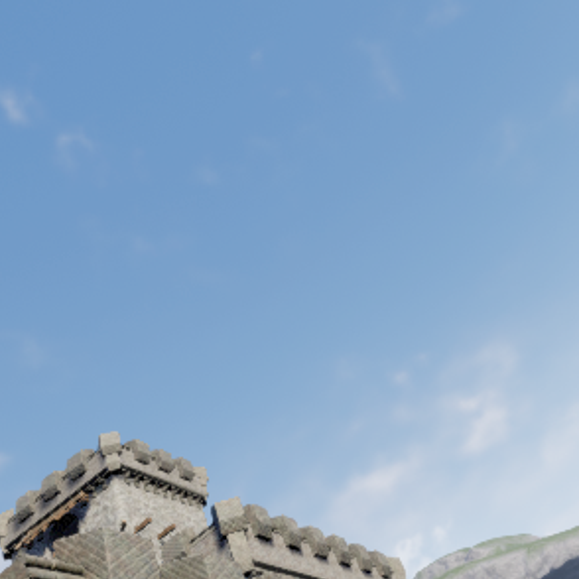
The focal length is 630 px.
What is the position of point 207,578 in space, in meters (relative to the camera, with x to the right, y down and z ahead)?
(-1.62, 6.46, 15.27)

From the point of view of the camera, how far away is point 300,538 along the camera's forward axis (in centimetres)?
3893

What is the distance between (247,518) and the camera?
120 ft

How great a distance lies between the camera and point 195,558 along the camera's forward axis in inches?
619

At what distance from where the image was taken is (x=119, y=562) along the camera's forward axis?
13.3 meters

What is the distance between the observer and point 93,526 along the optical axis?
162 feet

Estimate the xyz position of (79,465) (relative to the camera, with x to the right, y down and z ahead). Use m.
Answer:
(-14.81, 12.95, 51.87)

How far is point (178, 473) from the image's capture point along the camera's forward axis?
5653 centimetres

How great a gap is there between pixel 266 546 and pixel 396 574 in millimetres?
17298

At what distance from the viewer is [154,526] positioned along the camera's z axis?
5018cm

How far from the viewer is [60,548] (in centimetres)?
1404

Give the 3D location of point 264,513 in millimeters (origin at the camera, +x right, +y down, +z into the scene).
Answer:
(-915, 12537, 37407)

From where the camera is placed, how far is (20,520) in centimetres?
5284

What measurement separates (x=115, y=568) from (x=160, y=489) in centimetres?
4263
